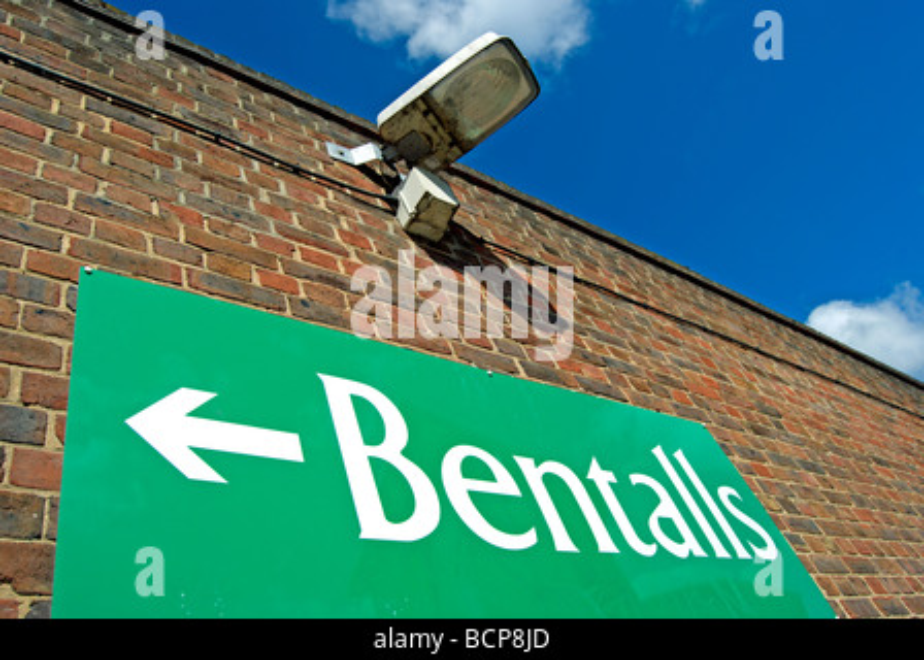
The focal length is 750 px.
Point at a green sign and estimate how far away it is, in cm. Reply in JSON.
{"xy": [382, 483], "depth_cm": 248.4}
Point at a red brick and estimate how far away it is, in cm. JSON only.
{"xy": [62, 217], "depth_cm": 256.0}
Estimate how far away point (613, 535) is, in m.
2.971
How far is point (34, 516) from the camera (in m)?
1.939
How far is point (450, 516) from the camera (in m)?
2.556
